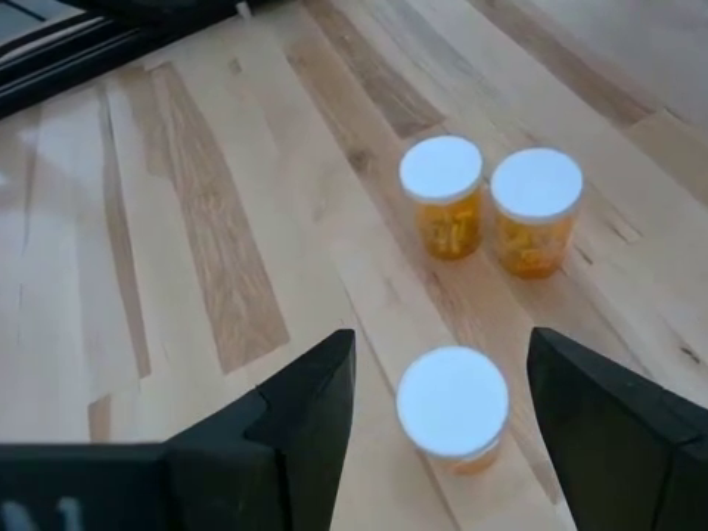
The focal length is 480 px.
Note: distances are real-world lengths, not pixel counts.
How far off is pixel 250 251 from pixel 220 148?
122mm

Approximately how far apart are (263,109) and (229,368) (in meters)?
0.240

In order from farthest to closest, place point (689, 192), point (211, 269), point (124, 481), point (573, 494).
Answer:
point (211, 269) → point (689, 192) → point (573, 494) → point (124, 481)

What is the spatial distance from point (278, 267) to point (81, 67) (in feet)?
1.220

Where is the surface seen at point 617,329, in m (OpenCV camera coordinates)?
(0.145, 0.035, 0.251)

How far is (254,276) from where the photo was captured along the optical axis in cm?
33.8

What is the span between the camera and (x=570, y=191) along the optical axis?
8.94 inches

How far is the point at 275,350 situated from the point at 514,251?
156 millimetres

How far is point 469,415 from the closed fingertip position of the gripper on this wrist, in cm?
9.1

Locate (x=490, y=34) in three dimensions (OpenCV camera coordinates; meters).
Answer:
(0.120, -0.203, 0.413)

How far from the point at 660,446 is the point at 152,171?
0.439 m

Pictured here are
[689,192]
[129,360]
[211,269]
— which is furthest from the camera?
[211,269]

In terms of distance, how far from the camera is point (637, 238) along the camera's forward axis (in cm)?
27.5

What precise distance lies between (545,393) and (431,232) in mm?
200

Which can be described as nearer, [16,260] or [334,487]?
[334,487]

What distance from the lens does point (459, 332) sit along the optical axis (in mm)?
275

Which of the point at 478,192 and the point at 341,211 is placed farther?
the point at 341,211

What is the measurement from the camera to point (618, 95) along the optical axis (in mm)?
338

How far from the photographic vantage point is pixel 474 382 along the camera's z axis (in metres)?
0.192

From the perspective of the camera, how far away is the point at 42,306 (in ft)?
1.235

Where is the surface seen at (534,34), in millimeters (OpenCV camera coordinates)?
(155, -198, 398)

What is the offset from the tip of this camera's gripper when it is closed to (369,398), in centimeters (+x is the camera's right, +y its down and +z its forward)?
(-1.2, 5.5, 16.2)

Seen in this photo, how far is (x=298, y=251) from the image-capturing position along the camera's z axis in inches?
13.36

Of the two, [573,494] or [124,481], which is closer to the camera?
[124,481]

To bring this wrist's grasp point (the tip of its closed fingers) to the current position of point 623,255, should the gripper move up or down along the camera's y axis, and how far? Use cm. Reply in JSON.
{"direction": "up", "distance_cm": 2.5}

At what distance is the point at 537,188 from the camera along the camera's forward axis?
233 millimetres

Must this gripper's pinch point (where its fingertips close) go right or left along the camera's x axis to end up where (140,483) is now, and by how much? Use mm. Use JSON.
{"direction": "left", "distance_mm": 37}
